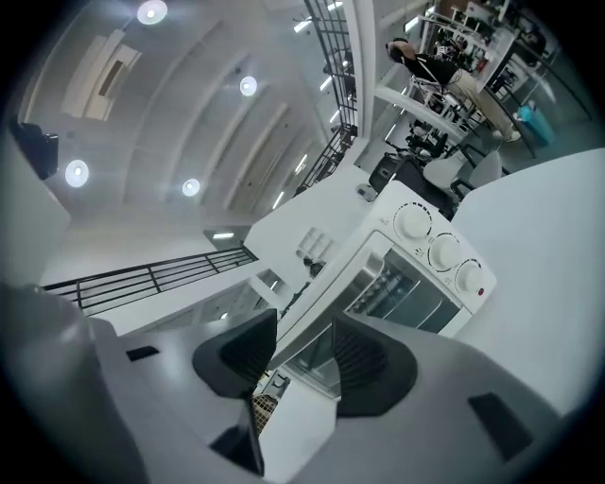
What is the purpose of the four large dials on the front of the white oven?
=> The white oven has three large dials rather than four, and their exact functions cannot be read clearly.
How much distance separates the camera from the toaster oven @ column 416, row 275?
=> 0.6 feet
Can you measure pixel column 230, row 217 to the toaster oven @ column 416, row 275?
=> 19.2 feet
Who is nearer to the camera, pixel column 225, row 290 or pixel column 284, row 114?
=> pixel column 225, row 290
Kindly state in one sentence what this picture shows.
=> The picture shows a gripper with dark jaw pads in front of a white countertop oven inside a large, high-ceilinged workspace.
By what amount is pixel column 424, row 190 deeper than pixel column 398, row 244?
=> 2.6 feet
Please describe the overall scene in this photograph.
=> The photograph is a tilted fisheye view from a gripper, whose two black-padded jaws appear at the bottom, facing a white toaster oven on a white surface. The setting is a spacious indoor workspace with a high ceiling, round lights and black railings along an upper level. In the background, a person in a dark top and light trousers is seated among chairs and assorted equipment.
